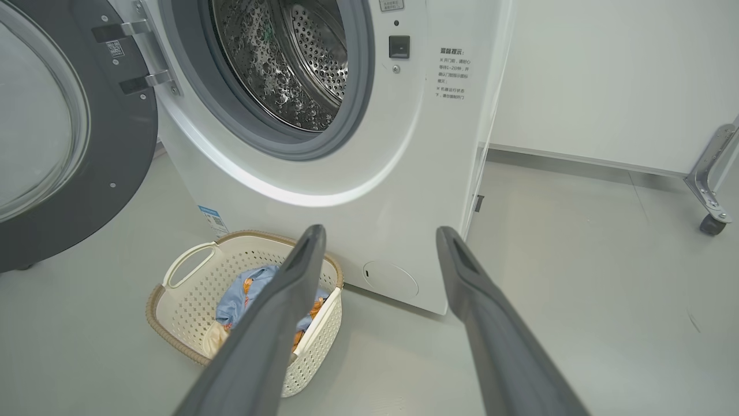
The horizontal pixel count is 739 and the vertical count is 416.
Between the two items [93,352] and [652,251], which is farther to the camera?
[652,251]

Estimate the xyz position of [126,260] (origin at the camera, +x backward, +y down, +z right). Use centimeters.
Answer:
(-68.8, 13.4, -59.5)

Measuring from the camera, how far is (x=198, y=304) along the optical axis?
50.2 cm

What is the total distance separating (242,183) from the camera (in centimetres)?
49.8

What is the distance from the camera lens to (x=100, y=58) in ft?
1.202

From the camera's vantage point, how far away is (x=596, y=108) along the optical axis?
715mm

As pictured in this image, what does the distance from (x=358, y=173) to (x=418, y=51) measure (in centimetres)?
17.1

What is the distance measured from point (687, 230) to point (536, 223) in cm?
36.5

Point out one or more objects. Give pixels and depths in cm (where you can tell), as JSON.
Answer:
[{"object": "basket", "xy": [190, 300], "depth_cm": 48.9}, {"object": "caster", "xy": [715, 225]}]

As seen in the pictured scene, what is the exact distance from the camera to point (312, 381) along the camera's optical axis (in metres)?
0.457

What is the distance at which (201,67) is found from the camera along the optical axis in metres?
0.409

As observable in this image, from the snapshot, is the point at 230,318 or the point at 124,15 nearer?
the point at 124,15

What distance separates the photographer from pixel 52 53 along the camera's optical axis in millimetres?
325

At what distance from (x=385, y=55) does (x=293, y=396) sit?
496 millimetres

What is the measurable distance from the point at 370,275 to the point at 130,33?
1.676 ft

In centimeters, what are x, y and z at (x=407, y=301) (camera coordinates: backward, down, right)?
(-52.1, 17.4, 7.2)

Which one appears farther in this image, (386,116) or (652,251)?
(652,251)

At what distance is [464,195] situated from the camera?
337 millimetres
